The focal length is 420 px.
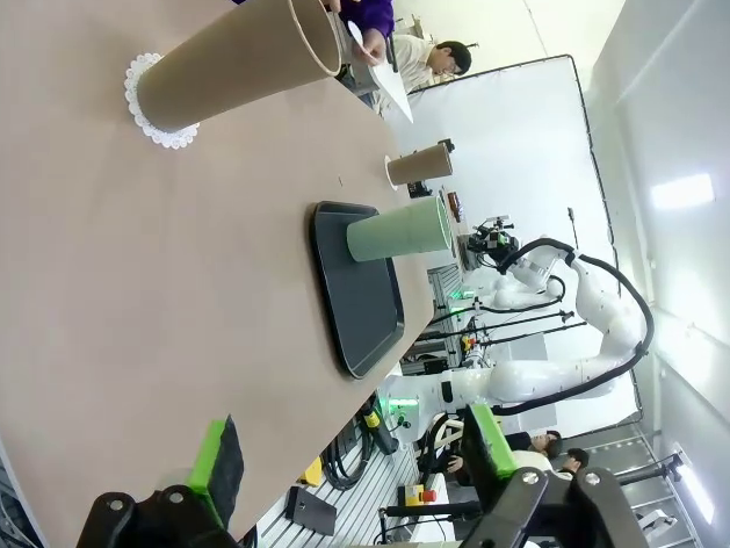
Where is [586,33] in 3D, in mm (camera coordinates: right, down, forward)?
(2211, -2397, 3301)

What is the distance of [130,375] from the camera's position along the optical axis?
0.248 m

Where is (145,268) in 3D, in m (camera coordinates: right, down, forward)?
(-0.162, -0.004, 0.282)

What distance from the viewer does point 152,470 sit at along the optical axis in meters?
0.243

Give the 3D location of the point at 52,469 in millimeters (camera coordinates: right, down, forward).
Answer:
(-176, 110, 173)

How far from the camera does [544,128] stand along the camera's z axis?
2805 millimetres

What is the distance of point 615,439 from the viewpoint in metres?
2.852

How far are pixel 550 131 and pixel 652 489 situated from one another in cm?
275.5

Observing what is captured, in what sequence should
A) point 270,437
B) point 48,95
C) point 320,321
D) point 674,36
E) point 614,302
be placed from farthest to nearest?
point 674,36 → point 614,302 → point 320,321 → point 270,437 → point 48,95

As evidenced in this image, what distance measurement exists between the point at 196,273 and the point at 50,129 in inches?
6.74

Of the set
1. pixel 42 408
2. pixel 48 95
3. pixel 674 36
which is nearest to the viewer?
pixel 42 408

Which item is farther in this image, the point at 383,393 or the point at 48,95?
the point at 383,393

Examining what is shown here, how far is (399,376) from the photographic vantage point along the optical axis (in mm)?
1138

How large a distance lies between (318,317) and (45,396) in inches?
14.86

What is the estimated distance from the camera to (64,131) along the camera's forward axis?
222 mm

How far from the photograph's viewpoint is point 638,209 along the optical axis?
3.326m

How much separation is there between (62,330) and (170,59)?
0.218 meters

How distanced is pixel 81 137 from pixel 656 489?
346.9 cm

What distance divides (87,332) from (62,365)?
29 mm

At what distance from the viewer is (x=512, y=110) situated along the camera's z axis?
2850mm

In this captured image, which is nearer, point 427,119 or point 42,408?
point 42,408

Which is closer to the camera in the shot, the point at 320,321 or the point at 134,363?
the point at 134,363

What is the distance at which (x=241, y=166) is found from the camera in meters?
0.437
